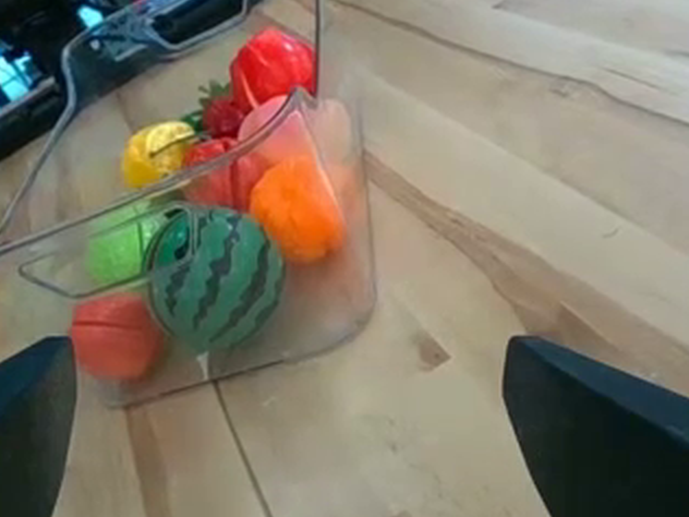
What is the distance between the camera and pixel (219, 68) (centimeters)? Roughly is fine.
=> 61 cm, roughly.
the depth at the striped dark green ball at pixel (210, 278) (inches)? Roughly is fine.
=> About 11 in.
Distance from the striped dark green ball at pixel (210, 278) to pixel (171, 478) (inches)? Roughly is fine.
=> That's roughly 3 in.
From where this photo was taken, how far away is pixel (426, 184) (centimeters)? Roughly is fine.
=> Looks like 36 cm.
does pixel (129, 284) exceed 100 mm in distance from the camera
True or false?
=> True.
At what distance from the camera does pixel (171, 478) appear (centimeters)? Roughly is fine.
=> The camera is 28 cm from pixel (171, 478).
